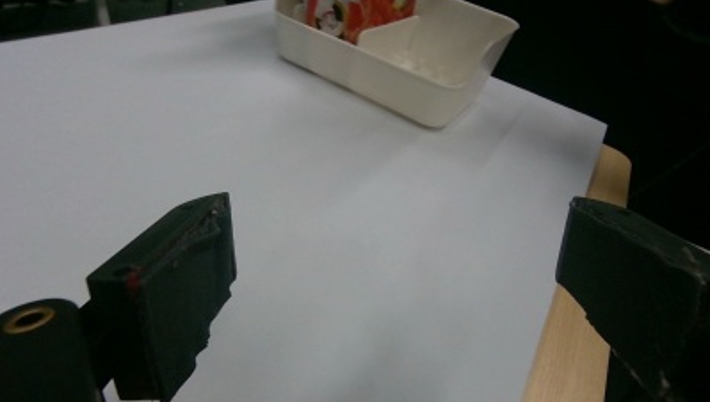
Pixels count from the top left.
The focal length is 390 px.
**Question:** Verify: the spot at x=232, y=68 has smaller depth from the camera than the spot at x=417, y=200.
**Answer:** no

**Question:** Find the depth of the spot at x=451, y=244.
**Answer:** Maybe 27.3cm.

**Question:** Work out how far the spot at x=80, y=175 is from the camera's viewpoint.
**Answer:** The camera is 25.5cm from the spot at x=80, y=175.

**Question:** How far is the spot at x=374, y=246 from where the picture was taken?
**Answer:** Its depth is about 25.8cm.

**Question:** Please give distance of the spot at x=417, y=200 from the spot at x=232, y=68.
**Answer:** That's roughly 24.4cm.

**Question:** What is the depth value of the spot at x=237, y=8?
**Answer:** Somewhere near 53.0cm.

